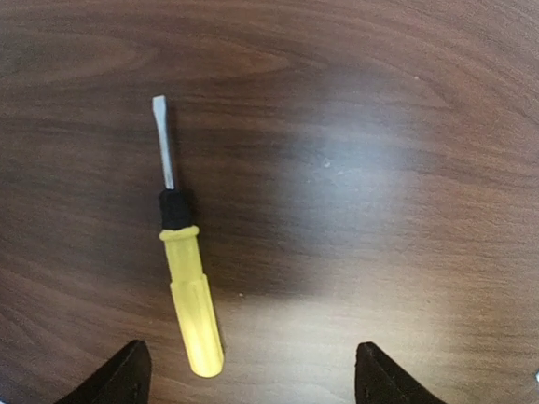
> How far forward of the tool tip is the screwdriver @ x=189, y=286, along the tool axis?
Roughly 0.050 metres ahead of the tips.
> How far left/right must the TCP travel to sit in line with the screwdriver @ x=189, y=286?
Estimate: 0.030 metres to the left.
